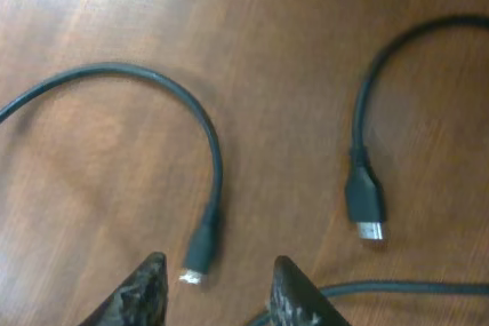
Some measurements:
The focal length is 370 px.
<question>Depth reading at the small plug at 365,198?</question>
<answer>215 millimeters</answer>
<question>Can you estimate how wide the small plug at 365,198 actually is?</question>
<answer>19 millimeters</answer>
<question>how long the small plug at 365,198 is?</question>
<answer>54 millimeters</answer>
